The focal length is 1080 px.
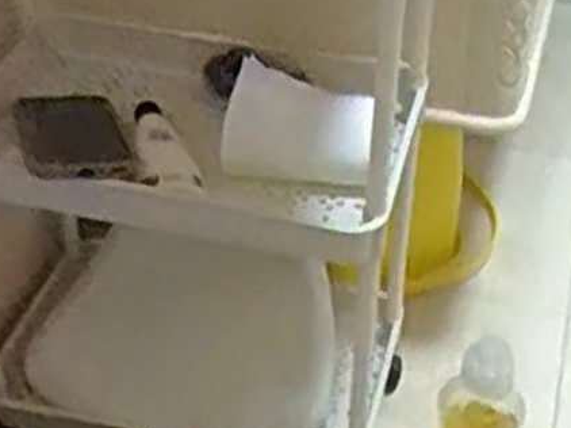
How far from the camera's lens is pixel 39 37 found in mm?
985

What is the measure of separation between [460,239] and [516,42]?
0.387 metres

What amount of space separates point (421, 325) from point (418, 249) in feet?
0.290

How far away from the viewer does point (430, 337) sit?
1169mm

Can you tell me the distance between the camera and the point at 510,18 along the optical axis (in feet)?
2.949

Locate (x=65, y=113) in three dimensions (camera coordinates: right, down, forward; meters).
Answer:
(-0.186, -0.086, 0.913)

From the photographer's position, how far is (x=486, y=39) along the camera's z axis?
907 mm

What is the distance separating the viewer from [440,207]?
1205 millimetres

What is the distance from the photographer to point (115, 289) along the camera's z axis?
1036mm

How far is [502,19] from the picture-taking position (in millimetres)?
897

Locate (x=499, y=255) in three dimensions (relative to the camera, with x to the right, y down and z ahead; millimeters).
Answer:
(252, 48, 1261)

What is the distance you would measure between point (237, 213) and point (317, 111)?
0.103 m

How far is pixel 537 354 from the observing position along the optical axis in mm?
1126

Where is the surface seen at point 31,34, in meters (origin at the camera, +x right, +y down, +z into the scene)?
(-0.233, -0.165, 0.985)

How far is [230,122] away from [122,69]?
0.214 meters

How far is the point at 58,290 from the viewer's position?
1133 millimetres
